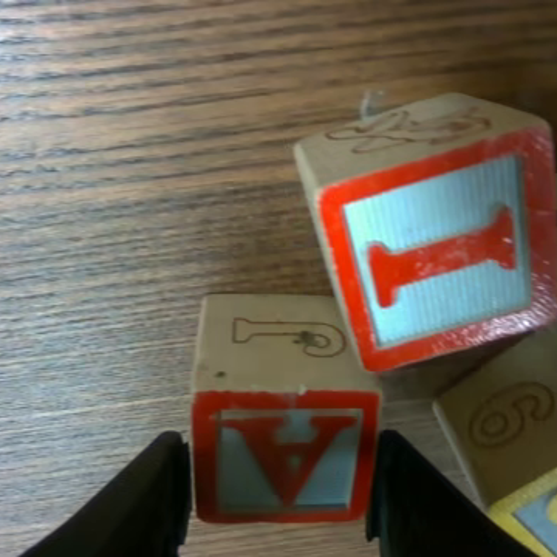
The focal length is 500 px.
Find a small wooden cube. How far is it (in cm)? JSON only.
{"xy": [429, 177], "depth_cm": 6.1}
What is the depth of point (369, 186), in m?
0.062
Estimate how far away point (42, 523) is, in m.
0.128
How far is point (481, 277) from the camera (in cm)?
6.8
